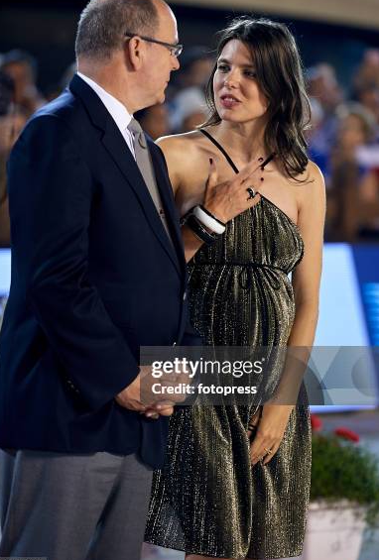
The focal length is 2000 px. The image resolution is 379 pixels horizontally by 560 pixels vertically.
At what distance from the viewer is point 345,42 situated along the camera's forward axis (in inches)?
942

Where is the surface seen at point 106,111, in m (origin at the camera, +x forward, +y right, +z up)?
(3.87, -0.16, 0.33)

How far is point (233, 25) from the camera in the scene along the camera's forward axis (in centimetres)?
484

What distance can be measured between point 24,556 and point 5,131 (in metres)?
5.96

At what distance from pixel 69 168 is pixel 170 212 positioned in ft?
1.65

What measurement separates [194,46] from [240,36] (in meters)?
17.9

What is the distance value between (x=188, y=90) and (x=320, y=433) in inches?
416

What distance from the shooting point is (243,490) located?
465 centimetres

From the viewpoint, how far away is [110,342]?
3672 millimetres

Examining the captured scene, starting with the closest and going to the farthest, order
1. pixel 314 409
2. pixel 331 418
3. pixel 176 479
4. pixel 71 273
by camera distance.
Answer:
pixel 71 273 < pixel 176 479 < pixel 314 409 < pixel 331 418

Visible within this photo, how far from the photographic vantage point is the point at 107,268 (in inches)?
149

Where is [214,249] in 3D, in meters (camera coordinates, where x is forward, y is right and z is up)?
(4.71, 0.06, 0.07)

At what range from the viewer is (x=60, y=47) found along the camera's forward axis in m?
21.5

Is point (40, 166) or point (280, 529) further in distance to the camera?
point (280, 529)

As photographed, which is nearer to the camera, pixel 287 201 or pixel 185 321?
pixel 185 321

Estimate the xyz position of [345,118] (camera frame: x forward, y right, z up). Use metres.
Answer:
(19.94, 1.56, 1.62)

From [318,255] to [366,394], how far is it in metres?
0.36

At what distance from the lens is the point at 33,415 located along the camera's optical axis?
3.73 meters

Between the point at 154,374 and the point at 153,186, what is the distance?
1.49 feet

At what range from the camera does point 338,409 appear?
11.2 meters

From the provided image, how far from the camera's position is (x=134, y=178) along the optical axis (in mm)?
3857

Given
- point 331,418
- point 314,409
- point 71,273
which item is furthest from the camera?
point 331,418

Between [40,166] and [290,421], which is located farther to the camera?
[290,421]
